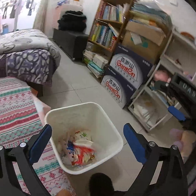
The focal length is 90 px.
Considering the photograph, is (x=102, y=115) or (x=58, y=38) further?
(x=58, y=38)

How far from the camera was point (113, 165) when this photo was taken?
0.450 meters

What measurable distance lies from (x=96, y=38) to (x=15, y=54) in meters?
0.916

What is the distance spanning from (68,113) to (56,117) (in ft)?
0.164

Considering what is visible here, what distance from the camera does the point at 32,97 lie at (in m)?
0.296

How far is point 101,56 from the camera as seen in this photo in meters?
1.014

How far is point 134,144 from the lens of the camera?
0.081m

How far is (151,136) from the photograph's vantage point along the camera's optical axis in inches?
27.93

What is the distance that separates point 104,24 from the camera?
0.829 m

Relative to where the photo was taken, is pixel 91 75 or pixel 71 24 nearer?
pixel 91 75

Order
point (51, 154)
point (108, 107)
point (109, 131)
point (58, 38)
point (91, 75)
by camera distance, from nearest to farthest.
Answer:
point (51, 154)
point (109, 131)
point (108, 107)
point (91, 75)
point (58, 38)

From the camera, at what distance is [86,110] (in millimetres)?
382

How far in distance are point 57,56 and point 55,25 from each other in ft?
5.555

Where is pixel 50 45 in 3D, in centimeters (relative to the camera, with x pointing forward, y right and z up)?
(49.6, -30.6, 35.9)

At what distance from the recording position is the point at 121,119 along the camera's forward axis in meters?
0.745

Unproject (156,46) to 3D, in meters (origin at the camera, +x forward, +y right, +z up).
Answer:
(0.483, 0.417, 0.355)

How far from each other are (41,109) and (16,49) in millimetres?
442
